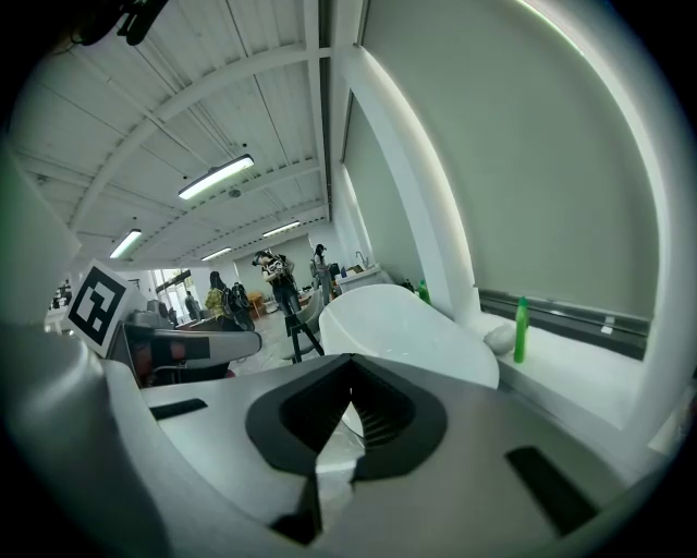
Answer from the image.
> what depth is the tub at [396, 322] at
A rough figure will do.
Estimated at 120 cm.
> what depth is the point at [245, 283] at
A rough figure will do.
Estimated at 396 cm.
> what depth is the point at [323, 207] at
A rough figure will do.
Estimated at 395 cm.
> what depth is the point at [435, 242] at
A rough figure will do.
Estimated at 72 cm.
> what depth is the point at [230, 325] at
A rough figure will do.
Estimated at 226 cm.
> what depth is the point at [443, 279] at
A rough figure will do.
Estimated at 74 cm.
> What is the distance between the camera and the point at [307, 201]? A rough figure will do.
377 cm or so.
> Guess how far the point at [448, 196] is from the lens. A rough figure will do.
Somewhere near 69 cm.
